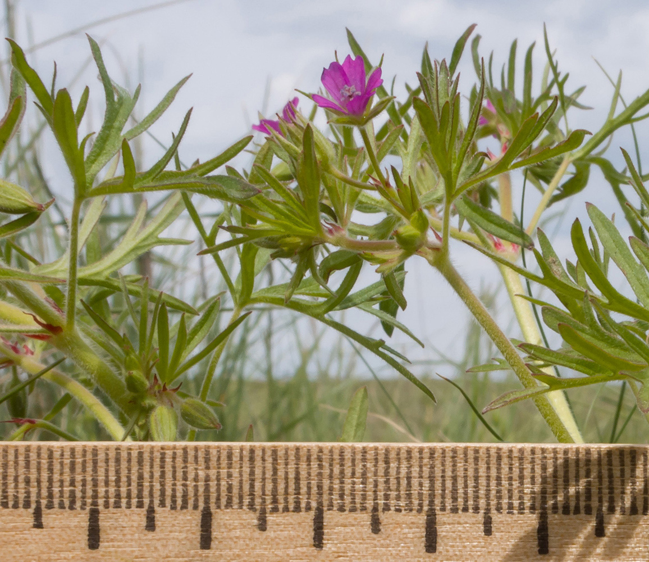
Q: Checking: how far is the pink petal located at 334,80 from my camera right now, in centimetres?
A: 9.0
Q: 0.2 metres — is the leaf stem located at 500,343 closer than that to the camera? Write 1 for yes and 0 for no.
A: 1
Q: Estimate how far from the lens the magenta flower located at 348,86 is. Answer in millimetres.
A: 90
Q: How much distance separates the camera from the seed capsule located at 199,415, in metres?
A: 0.096
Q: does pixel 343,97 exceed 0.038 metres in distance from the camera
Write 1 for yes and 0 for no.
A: 1
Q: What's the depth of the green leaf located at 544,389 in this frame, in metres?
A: 0.089
